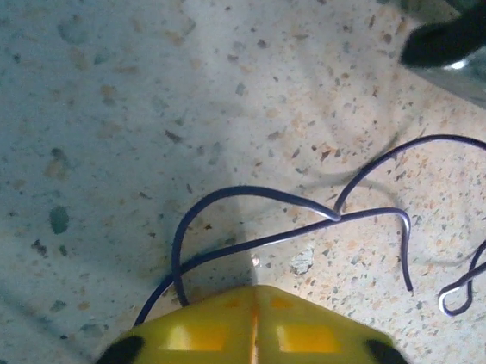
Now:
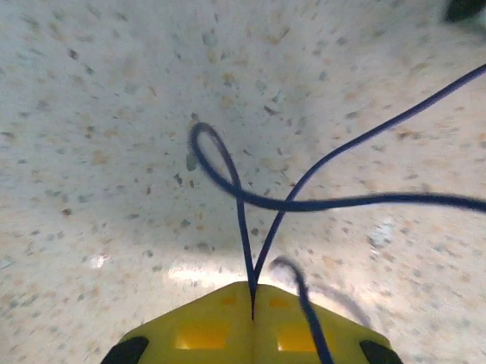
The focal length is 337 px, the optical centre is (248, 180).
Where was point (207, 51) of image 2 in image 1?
[69, 50]
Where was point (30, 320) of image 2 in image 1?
out of view
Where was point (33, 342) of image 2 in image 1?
out of view
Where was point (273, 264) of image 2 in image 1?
hidden
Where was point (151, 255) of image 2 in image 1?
[3, 363]
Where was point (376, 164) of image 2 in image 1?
[299, 189]
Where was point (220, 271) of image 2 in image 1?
hidden
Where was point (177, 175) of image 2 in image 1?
[36, 243]
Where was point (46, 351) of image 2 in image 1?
out of view
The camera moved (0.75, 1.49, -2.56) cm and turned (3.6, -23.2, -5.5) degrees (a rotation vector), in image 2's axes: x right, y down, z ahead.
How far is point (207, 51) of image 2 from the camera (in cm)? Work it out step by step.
Match in image 1: (69, 50)
Lens distortion: small
Without the rotation = (69, 50) rotated by (-3.6, 23.2, 5.5) degrees = (232, 78)
Disparity in y = 78 - 51 = 27 px
Pixels from centre = 78 - 180 = -102 px
Depth = (focal length × move down - pixels from centre × move ahead) / disparity = (337 × 1.49 - (-102) × (-2.56)) / 27 = (502.13 - 261.12) / 27 = 241.01 / 27 = 8.9 cm
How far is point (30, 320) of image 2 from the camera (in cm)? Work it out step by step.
Match in image 1: out of view, so can't triangulate
Depth ≈ 11.2 cm
